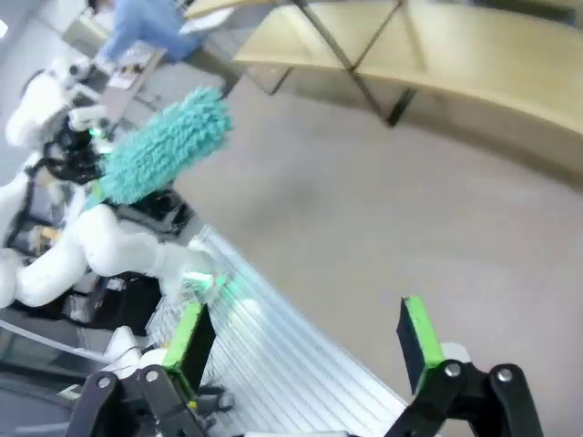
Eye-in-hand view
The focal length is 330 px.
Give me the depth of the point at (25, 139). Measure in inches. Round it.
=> 20 in
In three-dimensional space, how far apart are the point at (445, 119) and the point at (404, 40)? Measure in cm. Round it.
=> 17 cm
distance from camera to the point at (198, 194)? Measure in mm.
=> 917 mm
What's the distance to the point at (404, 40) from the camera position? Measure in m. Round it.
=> 0.45 m
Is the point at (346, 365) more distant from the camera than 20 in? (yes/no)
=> yes
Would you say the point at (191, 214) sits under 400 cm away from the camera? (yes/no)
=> yes
